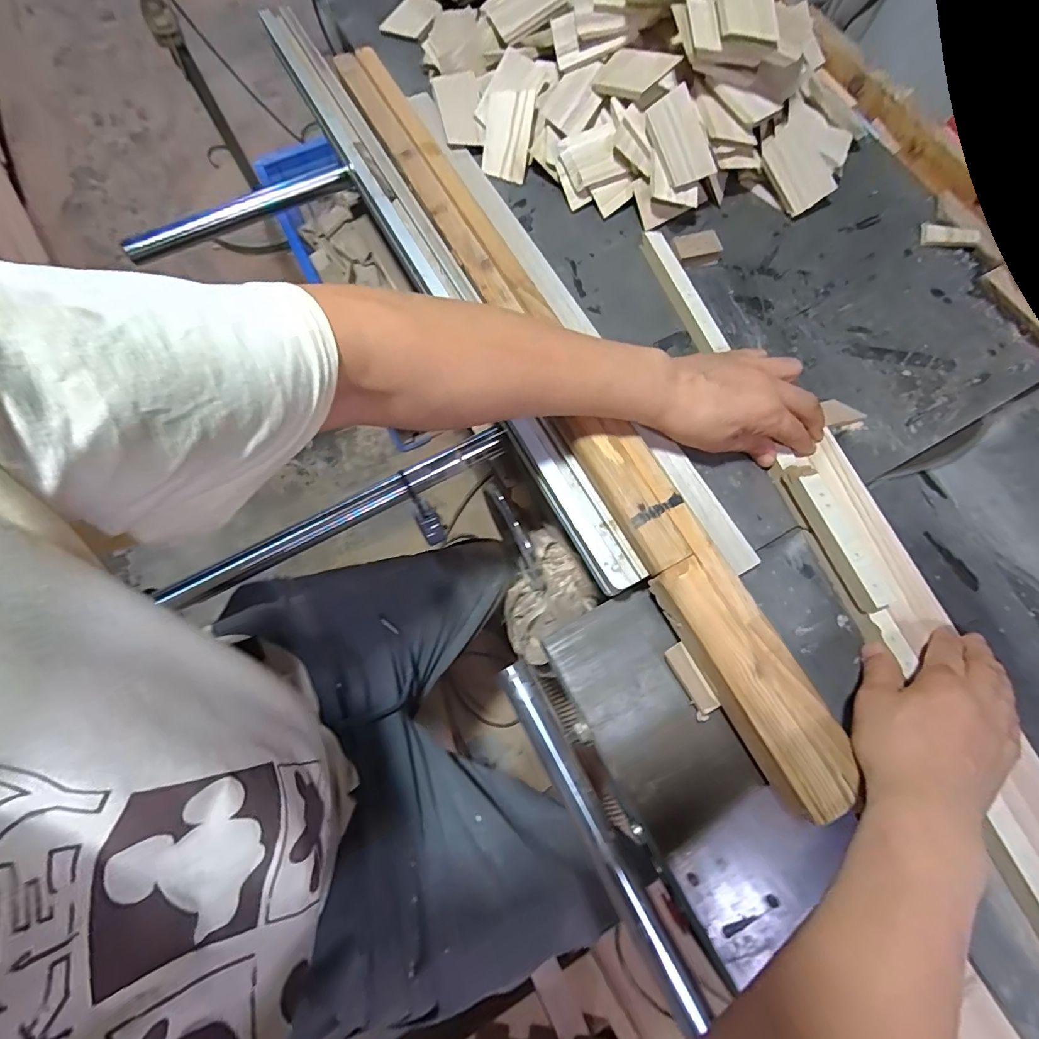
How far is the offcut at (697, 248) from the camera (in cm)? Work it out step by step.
Opposite edges: (672, 250), (721, 243)
Physical span ≈ 5.3 cm
Span in pixels = √((721 - 672)² + (250 - 243)²) = 49 px
Focal length ≈ 470 px
Depth = focal length · physical span / span in pixels = 470 · 5.3 / 49 = 50.8 cm
